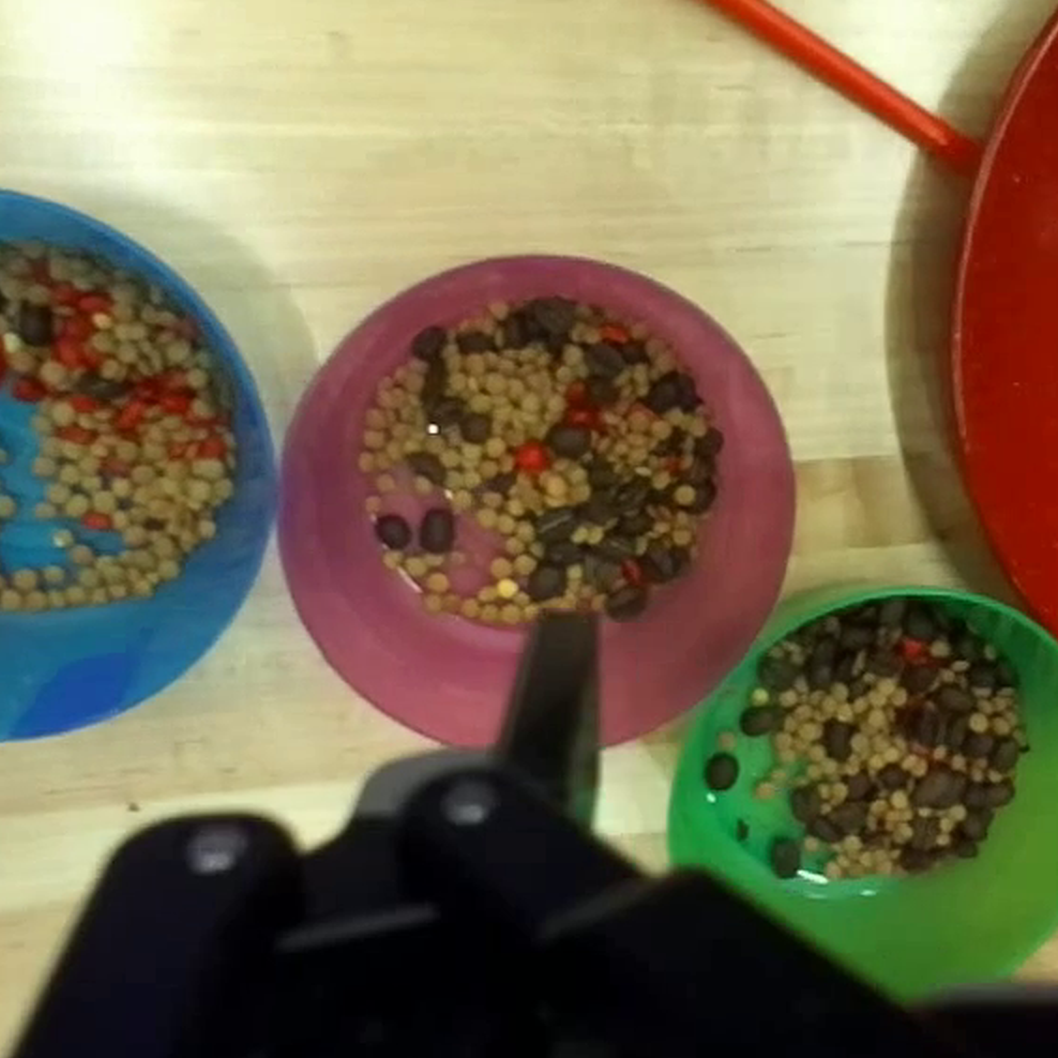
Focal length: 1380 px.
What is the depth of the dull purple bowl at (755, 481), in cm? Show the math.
Actual size ≈ 12.1 cm
Edges: (282, 501), (794, 501)
Size in pixels = 794 - 282 = 512 px
Depth = focal length * actual size / size in pixels = 1380 * 12.1 / 512 = 32.6 cm
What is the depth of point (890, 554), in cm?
38.1
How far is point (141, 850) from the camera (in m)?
0.105
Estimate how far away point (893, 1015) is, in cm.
8.4
